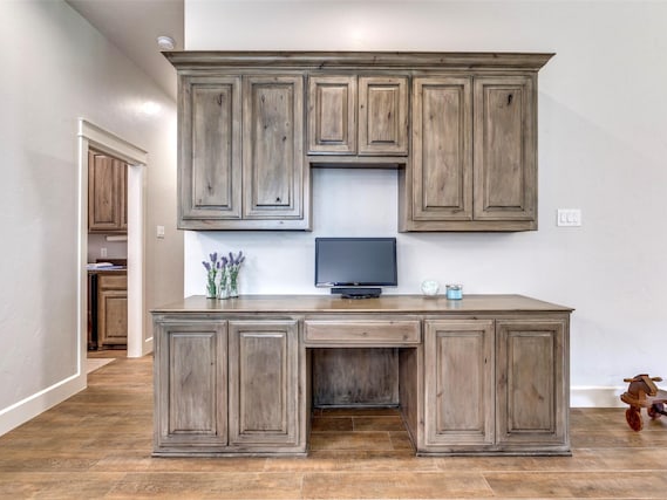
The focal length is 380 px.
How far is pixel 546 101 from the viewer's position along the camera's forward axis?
2749 mm

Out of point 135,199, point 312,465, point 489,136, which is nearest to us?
point 312,465

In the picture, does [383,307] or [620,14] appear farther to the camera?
[620,14]

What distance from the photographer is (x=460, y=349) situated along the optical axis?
6.88 feet

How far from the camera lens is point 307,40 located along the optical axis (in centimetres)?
272

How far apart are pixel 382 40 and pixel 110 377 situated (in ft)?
11.8

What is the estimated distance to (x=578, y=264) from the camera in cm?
276

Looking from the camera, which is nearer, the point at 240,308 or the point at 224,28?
the point at 240,308

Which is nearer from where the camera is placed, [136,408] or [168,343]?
[168,343]

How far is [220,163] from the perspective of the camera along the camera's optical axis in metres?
2.37

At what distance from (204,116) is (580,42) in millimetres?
2709

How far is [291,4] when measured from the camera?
2.73 metres

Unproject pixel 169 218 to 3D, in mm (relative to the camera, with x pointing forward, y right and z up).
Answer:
(4504, -1955, 376)

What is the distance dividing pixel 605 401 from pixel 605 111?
209 cm

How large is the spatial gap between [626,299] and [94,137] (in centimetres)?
440

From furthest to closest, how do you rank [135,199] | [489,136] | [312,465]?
[135,199] > [489,136] > [312,465]

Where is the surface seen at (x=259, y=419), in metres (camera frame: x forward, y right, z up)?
(2.08, -0.41, -0.93)

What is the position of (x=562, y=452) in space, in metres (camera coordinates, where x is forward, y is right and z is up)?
(2.09, 1.26, -1.12)

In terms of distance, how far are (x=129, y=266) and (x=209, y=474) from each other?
266cm

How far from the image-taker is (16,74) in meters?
2.48

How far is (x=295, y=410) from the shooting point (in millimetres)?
2078

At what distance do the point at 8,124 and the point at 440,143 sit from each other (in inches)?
108

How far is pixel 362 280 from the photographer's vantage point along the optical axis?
259 centimetres
